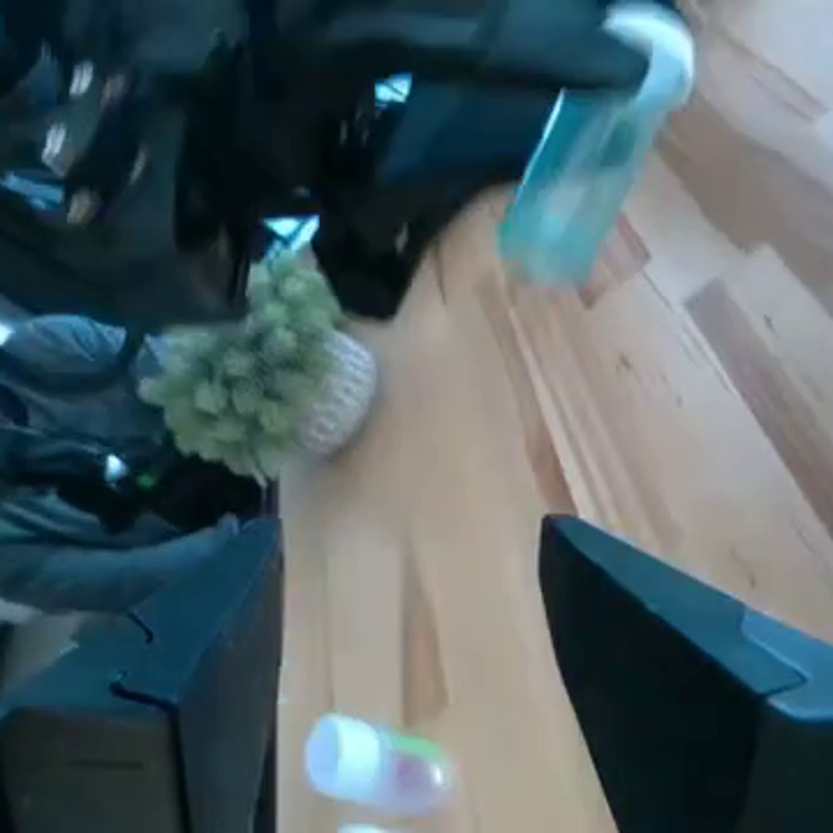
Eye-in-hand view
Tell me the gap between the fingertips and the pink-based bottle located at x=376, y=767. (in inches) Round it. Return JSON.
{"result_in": 9}

